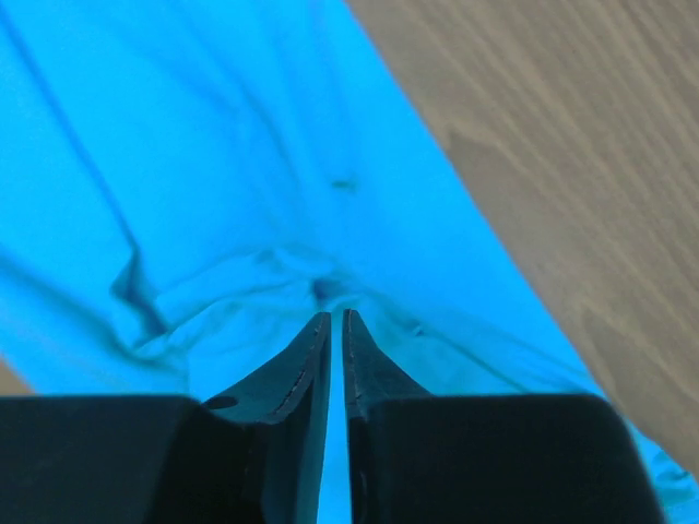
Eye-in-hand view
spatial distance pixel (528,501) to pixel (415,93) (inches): 7.7
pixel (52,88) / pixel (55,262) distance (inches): 3.2
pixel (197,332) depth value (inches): 8.1
